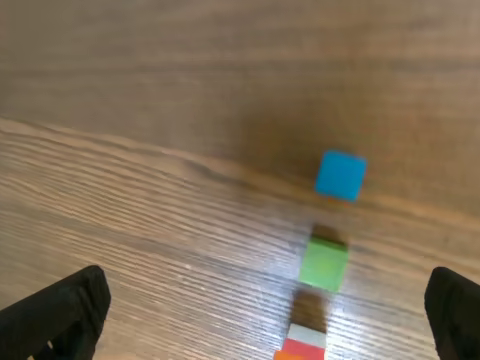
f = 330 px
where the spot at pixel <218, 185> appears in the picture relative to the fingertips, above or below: Above.
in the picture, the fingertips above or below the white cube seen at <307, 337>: Above.
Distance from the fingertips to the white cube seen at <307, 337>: 139 mm.
